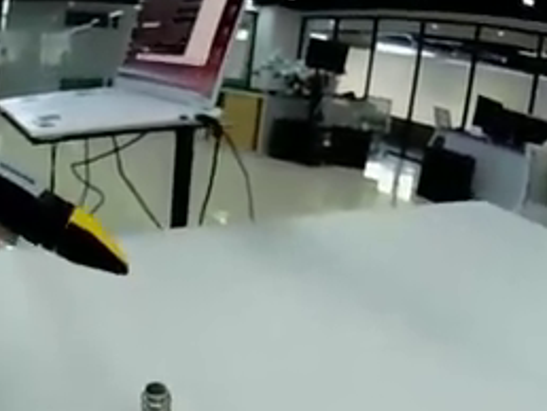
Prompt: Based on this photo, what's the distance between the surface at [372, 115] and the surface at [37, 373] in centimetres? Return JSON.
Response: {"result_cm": 558.0}

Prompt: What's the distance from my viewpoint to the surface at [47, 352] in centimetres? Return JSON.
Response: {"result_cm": 29.9}

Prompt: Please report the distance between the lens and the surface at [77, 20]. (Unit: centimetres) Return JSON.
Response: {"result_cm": 504.2}

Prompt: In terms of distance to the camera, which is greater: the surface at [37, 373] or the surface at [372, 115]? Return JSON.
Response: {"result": "surface at [372, 115]"}

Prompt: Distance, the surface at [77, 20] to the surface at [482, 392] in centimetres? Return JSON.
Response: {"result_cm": 598.8}

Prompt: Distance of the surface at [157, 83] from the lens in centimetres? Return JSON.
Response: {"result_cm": 70.4}

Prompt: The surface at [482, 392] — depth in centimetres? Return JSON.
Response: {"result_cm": 32.6}

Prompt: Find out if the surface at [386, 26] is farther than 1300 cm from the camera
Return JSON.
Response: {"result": false}

